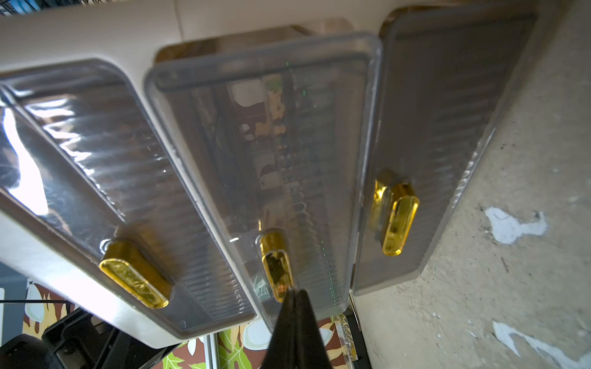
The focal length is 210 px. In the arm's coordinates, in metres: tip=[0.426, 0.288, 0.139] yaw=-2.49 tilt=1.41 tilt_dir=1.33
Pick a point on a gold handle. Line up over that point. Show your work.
Gold handle: pixel (124, 264)
Going straight down, the gripper lands at: (542, 241)
Offset right in the image ≈ -0.030 m
Offset up in the image ≈ 0.009 m, ignoring height (the point only appears below the landing spot because of the viewpoint)
Image right, in the arm's axes = (cos(yaw), sin(yaw)) = (cos(-2.49), sin(-2.49)) = (-0.795, -0.606)
Image up, in the arm's axes = (-sin(yaw), cos(yaw)) = (0.606, -0.795)
Move = offset right × image right + offset up × image up = -0.030 × (-0.795, -0.606) + 0.009 × (0.606, -0.795) = (0.029, 0.011) m
Target = tip + move = (0.426, 0.288) + (0.029, 0.011) = (0.455, 0.299) m
Length of the move = √(0.029² + 0.011²) = 0.031 m
Already lined up (within 0.02 m)? 0.031 ≥ 0.02, so no
